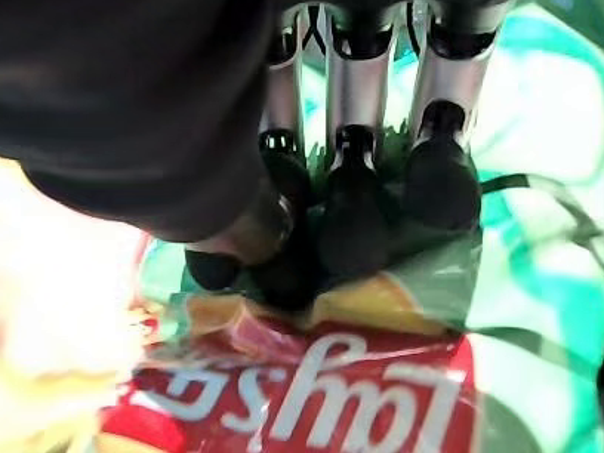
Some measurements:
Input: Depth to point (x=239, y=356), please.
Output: 0.101 m
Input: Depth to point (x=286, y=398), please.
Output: 0.091 m
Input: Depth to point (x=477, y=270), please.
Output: 0.105 m
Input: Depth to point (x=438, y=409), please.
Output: 0.087 m
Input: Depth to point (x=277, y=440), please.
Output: 0.086 m
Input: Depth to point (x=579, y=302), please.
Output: 0.105 m
